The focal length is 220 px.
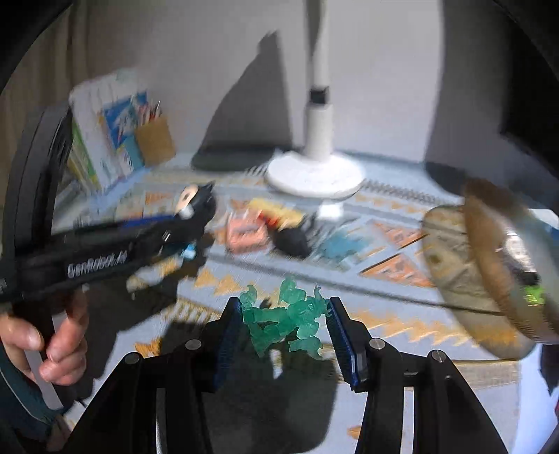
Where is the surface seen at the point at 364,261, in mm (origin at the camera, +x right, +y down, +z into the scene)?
(88, 15, 216)

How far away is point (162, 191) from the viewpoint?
354 mm

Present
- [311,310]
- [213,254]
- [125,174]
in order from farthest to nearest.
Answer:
[125,174], [213,254], [311,310]

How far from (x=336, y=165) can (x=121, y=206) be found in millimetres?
414

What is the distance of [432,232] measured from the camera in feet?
0.787

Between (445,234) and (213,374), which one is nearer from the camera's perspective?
(213,374)

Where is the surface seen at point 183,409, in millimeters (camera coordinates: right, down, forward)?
(-28, 47, 44)

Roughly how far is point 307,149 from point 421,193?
0.210m

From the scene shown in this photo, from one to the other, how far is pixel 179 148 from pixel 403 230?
1.846 ft

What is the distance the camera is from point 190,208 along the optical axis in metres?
0.162

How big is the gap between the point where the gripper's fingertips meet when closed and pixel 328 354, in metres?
0.065

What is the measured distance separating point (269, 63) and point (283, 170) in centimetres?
22.8

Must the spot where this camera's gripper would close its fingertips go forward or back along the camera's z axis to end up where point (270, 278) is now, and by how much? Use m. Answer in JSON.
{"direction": "forward", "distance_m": 0.080}

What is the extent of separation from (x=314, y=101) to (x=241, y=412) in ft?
1.269

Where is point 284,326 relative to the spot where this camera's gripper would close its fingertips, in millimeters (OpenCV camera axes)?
(0, 6, -19)

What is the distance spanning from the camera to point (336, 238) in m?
0.217

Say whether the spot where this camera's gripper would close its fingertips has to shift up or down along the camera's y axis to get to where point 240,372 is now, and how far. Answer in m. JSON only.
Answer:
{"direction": "down", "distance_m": 0.061}

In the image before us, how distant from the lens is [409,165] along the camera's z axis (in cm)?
34.7

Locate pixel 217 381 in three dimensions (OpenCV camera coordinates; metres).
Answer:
(-0.024, 0.051, 0.067)

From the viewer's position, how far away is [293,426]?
114 mm

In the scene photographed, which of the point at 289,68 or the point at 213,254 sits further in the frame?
the point at 289,68

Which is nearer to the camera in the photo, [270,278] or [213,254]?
[270,278]

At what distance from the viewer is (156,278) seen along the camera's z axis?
0.215 meters

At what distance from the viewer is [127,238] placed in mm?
86

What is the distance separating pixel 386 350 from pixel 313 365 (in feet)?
0.309

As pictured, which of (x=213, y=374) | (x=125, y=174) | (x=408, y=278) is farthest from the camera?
(x=125, y=174)

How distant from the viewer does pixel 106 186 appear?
40.9 centimetres
